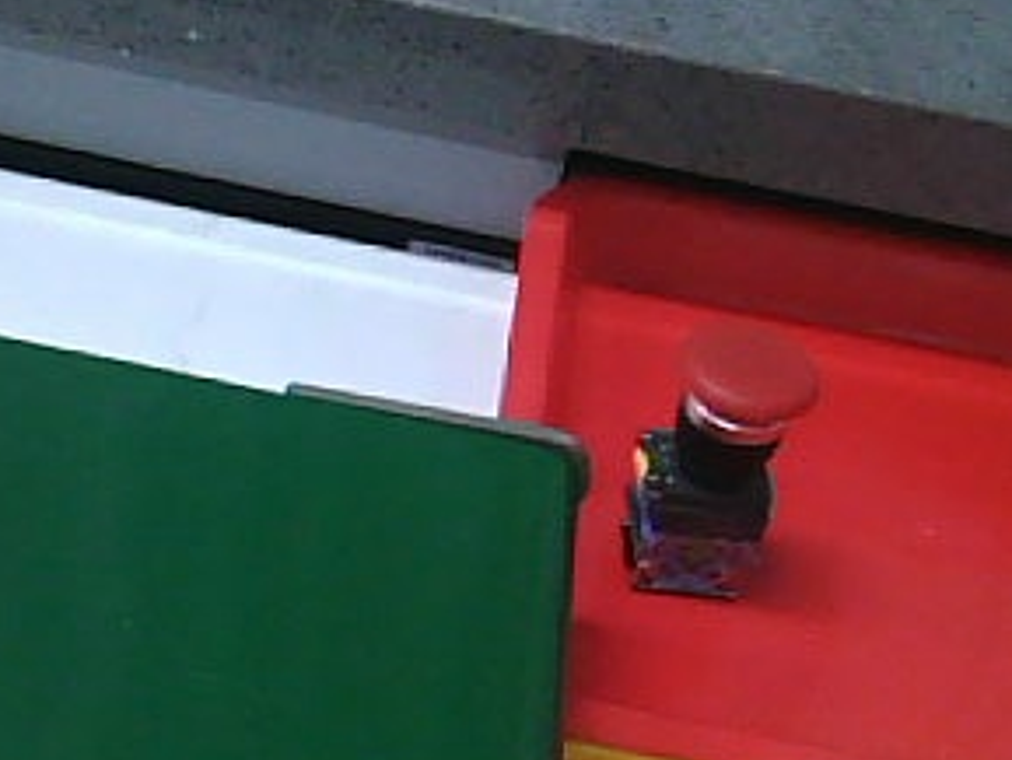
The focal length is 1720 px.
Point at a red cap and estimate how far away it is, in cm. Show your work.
Position in the image: (751, 383)
Opposite edges: (684, 371), (816, 385)
Span in the image = √((816 − 684)² + (385 − 371)²) = 133 px
Real span ≈ 3.5 cm
Depth = focal length × real span / span in the image = 1720 × 3.5 / 133 = 45.3 cm
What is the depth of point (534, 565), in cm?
40.5
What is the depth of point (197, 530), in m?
0.397
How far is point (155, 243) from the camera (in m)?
0.599
